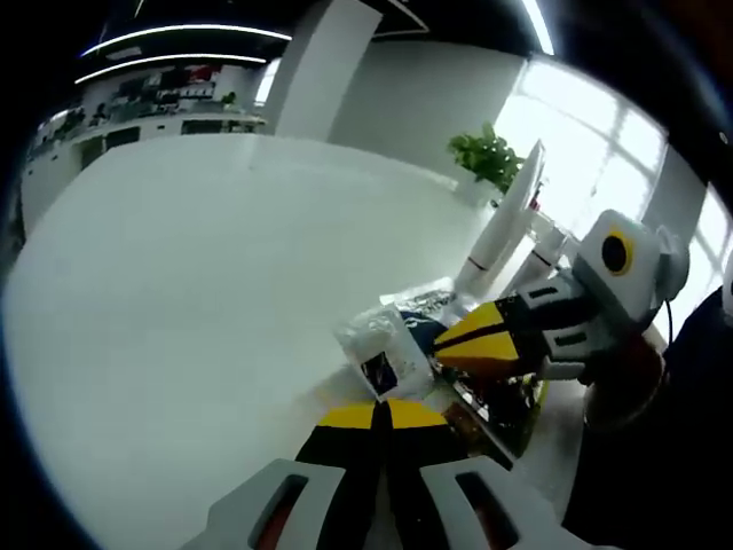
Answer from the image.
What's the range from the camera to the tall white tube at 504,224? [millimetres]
223 millimetres.
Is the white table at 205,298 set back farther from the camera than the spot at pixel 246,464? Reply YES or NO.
YES.
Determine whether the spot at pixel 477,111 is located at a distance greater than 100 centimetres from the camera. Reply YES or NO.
YES.
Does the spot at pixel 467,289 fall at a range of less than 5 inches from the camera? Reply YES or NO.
NO.
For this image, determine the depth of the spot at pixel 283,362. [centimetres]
12.4 centimetres.
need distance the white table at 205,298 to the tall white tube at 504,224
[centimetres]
27.4 centimetres.
